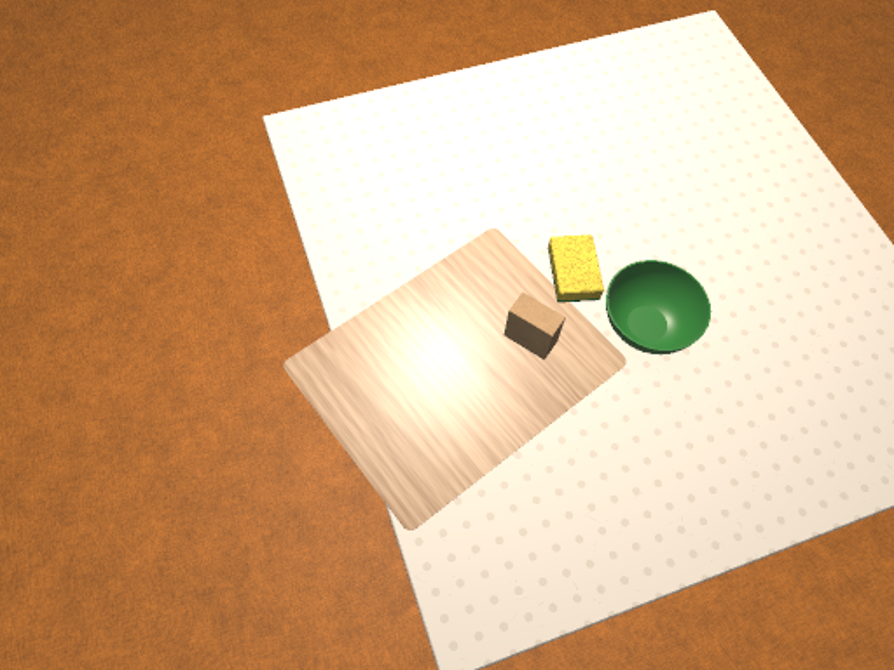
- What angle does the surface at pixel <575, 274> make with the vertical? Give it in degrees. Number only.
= 90
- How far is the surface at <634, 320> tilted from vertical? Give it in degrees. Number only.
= 88
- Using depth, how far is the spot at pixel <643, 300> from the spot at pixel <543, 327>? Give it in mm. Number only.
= 210
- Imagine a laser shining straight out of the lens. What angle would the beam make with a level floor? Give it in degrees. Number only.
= 62
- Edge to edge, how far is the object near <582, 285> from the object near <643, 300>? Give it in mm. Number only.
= 14
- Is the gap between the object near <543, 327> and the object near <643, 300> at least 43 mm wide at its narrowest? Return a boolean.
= True
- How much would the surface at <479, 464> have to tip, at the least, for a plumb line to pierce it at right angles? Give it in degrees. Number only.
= 0
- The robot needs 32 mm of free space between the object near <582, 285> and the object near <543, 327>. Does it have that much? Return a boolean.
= True
